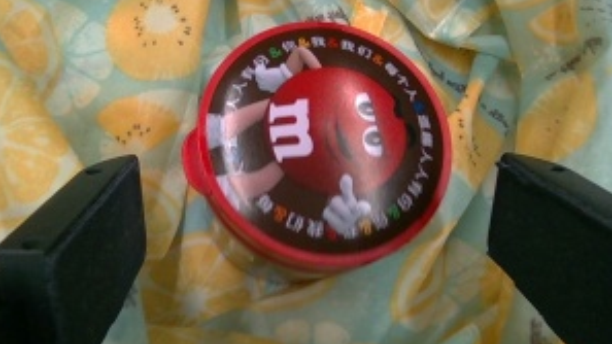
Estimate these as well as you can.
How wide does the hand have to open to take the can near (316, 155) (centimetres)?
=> 6 centimetres
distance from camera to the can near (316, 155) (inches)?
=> 4 inches
